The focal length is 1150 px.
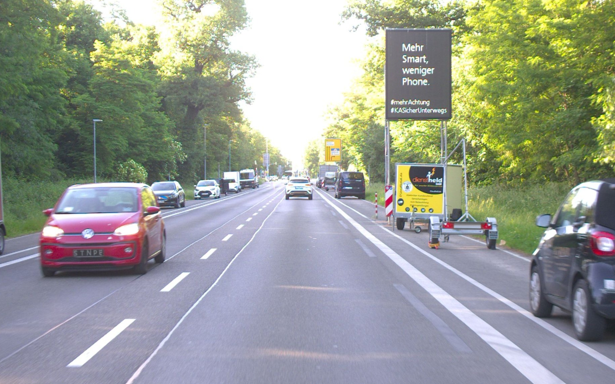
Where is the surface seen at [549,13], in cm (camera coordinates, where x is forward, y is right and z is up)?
(4264, 903, 662)

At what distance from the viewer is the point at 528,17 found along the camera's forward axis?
4130cm

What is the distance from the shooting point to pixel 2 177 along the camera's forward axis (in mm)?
24495

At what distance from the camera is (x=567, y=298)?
11.8 metres

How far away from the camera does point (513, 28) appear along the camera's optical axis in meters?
40.8

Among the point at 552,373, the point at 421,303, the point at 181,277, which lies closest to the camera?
the point at 552,373

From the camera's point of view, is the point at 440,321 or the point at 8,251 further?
the point at 8,251

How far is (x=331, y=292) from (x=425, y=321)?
308cm

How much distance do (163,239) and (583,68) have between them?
23926 mm

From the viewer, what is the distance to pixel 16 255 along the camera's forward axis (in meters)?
23.5

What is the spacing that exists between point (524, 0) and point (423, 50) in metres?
11.9

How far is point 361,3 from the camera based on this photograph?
55374mm

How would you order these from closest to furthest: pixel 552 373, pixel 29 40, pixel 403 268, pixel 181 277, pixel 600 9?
pixel 552 373 → pixel 181 277 → pixel 403 268 → pixel 600 9 → pixel 29 40

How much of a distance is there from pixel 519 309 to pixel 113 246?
714 centimetres

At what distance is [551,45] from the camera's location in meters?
39.8

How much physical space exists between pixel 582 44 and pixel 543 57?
2229mm

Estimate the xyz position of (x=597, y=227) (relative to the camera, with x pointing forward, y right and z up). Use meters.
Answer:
(10.82, 2.74, -0.34)

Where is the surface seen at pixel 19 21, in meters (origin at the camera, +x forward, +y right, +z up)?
(55.36, -13.92, 8.20)

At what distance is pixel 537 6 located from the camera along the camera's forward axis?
43.1 meters

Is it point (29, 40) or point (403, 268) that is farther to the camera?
point (29, 40)

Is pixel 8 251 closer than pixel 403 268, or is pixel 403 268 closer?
pixel 403 268

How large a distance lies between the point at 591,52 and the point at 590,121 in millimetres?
3125

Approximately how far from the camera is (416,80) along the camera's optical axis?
3917cm
